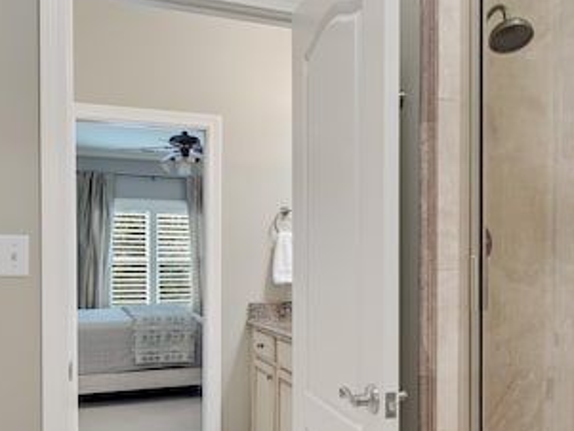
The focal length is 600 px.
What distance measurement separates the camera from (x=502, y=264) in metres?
1.41

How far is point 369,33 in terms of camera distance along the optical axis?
4.56ft

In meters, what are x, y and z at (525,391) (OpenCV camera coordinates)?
(0.58, 0.43, 1.37)

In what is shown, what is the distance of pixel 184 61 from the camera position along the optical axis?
3.93 m

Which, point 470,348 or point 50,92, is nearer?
point 470,348

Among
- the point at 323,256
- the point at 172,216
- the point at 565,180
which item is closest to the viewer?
the point at 565,180

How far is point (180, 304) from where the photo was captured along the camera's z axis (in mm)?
8640

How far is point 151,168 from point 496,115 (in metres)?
7.71

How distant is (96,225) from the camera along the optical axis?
8.49m

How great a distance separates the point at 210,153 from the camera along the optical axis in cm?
388

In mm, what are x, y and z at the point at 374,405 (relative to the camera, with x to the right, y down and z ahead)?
(196, 421, 1286)

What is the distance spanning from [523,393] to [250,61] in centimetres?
310

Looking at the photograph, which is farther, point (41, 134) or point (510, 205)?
point (41, 134)

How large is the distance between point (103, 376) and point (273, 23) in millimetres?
4058

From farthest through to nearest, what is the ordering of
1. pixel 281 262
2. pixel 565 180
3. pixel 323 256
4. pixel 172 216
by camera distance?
pixel 172 216, pixel 281 262, pixel 323 256, pixel 565 180

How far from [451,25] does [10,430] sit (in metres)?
1.64

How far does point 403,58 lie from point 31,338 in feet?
4.35

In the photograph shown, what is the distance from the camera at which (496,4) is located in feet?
4.77

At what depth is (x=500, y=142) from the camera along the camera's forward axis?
144cm

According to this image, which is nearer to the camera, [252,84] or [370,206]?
[370,206]

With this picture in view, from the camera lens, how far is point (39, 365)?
181 centimetres

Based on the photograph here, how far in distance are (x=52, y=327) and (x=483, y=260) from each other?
4.09 feet

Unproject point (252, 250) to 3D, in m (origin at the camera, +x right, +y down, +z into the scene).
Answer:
(-0.21, 0.24, 3.95)
